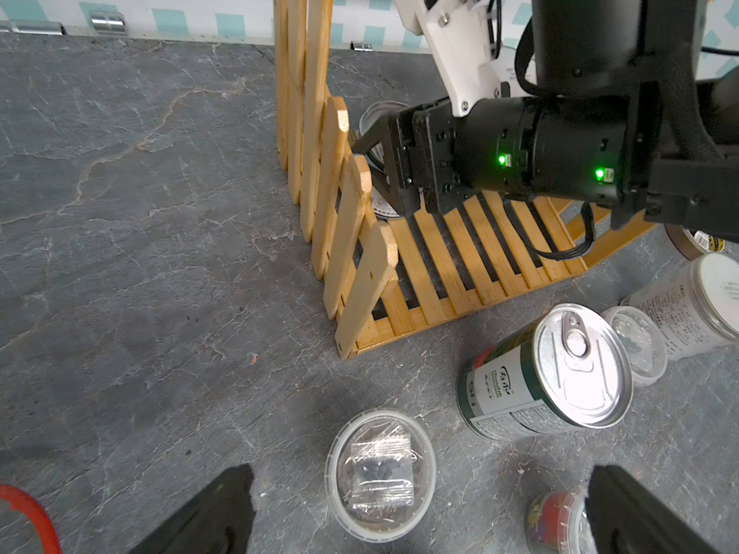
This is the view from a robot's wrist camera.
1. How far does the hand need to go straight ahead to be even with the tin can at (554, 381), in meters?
0.106
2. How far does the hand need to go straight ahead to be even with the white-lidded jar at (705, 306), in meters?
0.223
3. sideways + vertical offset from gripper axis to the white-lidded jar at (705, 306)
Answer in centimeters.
right by 26.7; down by 7.4
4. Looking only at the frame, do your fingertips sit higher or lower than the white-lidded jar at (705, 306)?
lower
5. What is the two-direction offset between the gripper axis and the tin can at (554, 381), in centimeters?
right by 8.3; down by 5.6
